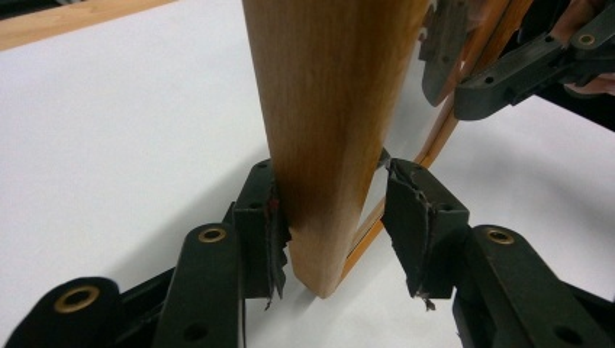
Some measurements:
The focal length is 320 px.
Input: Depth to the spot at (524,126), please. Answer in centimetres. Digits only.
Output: 32.9
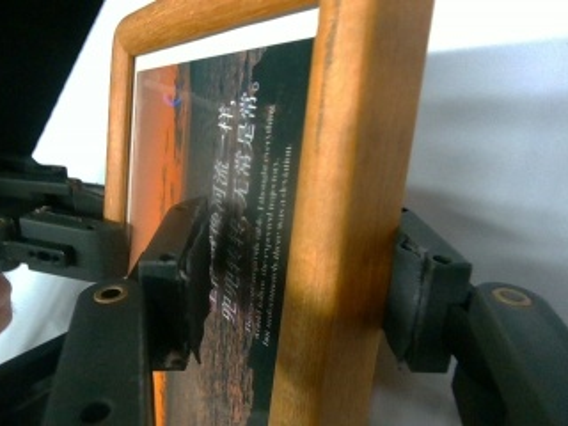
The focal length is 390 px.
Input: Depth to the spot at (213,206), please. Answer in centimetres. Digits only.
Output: 9.4
